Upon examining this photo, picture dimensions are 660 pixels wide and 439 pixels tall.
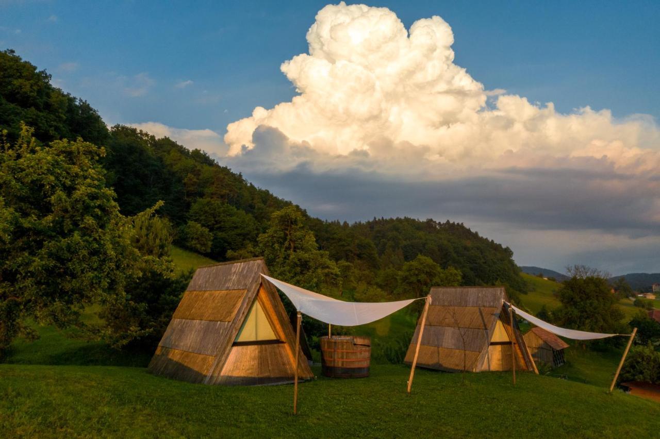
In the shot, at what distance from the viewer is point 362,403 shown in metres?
11.9

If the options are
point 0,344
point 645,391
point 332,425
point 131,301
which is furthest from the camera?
point 645,391

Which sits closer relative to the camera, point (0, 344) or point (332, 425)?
point (332, 425)

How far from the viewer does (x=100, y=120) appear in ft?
207

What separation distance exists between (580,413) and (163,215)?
6697 centimetres

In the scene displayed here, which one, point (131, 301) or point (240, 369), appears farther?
point (131, 301)

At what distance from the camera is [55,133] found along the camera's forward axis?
43.8 meters

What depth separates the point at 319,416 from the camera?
10.5 m

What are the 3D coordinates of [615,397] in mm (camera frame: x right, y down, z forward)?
(10821, 6723, 16344)

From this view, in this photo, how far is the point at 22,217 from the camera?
15000 millimetres

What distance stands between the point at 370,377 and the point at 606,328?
171 feet

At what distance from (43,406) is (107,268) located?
7.61 meters

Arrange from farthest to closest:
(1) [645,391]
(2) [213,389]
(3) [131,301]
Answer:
(1) [645,391] > (3) [131,301] > (2) [213,389]

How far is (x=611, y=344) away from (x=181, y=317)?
186 feet

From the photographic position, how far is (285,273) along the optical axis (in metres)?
38.4

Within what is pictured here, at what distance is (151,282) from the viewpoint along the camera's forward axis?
22312 millimetres

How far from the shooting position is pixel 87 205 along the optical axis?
51.3 feet

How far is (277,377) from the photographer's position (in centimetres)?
1432

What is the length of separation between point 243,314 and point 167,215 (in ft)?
208

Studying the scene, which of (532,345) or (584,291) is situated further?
(584,291)

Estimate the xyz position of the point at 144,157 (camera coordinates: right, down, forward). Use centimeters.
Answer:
(-3123, -1035, 7256)

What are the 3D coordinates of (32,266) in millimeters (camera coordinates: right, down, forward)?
(-9363, 1467, 13578)

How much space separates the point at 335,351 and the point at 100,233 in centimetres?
960
